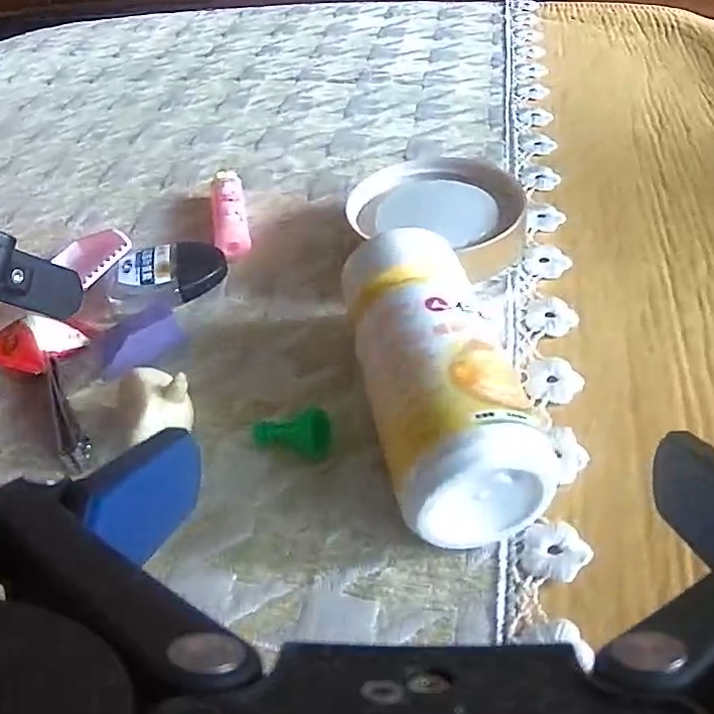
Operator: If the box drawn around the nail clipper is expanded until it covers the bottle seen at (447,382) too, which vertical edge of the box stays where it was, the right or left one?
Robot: left
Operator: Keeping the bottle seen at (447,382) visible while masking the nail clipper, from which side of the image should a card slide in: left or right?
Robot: left
